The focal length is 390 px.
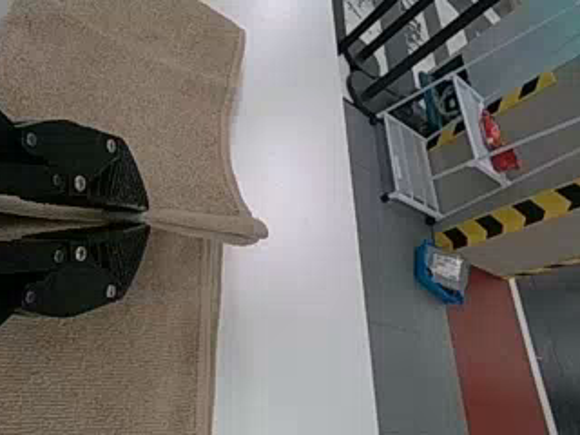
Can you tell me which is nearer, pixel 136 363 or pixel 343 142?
pixel 136 363

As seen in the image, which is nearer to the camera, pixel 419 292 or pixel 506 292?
pixel 419 292

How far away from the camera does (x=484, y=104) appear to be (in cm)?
221.6

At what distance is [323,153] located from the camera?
0.46 meters

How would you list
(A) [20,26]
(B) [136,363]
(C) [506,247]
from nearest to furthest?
(B) [136,363], (A) [20,26], (C) [506,247]

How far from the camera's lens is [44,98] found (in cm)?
25.2

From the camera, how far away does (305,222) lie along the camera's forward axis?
39.4 centimetres

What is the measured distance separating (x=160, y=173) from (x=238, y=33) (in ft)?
0.66

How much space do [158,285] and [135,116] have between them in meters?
0.13

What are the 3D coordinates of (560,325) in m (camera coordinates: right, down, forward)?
(1.997, 0.795, 2.926)

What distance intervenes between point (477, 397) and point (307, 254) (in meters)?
1.95

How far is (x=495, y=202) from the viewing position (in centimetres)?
199.2

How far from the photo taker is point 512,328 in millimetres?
2412

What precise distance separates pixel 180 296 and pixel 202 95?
7.17 inches

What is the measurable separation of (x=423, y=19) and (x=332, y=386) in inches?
145.95

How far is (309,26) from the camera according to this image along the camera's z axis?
547 millimetres

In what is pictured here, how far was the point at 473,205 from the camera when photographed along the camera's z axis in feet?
6.82

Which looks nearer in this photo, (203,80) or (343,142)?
(203,80)

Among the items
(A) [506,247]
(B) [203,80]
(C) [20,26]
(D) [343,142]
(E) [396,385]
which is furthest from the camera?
(A) [506,247]

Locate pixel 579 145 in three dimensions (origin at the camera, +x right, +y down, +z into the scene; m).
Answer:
(1.291, -0.321, 1.772)

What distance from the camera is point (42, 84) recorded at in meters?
0.26

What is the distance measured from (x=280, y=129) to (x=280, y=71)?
88 mm

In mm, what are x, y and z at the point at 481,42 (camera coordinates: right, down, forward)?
(1132, -1038, 2337)
